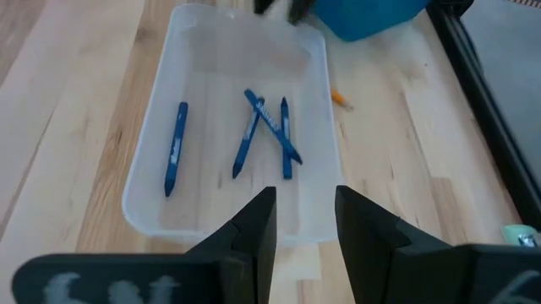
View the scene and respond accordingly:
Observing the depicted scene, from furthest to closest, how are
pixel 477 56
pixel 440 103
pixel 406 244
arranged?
pixel 477 56
pixel 440 103
pixel 406 244

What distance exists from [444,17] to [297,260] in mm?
420

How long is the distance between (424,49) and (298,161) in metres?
0.28

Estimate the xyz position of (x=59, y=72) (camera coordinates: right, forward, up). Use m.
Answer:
(-0.191, 0.241, 0.072)

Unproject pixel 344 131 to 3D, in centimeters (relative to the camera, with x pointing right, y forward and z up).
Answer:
(7.3, 28.4, 2.3)

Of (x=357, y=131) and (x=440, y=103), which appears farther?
(x=440, y=103)

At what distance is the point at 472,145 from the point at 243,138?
0.27 meters

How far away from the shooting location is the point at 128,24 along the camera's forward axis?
284 mm

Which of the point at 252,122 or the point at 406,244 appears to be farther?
the point at 252,122

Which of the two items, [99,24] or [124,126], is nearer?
[124,126]

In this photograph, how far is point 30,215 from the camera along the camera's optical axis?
18.6cm

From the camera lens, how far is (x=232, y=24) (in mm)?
245

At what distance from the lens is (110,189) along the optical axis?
0.21 meters

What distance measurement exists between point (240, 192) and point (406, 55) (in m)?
0.30

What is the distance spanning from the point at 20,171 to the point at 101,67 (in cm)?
11.1

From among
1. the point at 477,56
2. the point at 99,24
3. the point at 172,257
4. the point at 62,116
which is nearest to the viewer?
the point at 172,257

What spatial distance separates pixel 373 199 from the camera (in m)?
0.25

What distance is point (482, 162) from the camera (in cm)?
30.8

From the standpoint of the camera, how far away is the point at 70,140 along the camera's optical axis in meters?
0.22

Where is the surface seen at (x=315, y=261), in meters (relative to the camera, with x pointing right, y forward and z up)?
(0.033, 0.217, -0.086)

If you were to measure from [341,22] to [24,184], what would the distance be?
13.89 inches

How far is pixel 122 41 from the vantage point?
0.892 feet

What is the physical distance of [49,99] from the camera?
22.8 cm
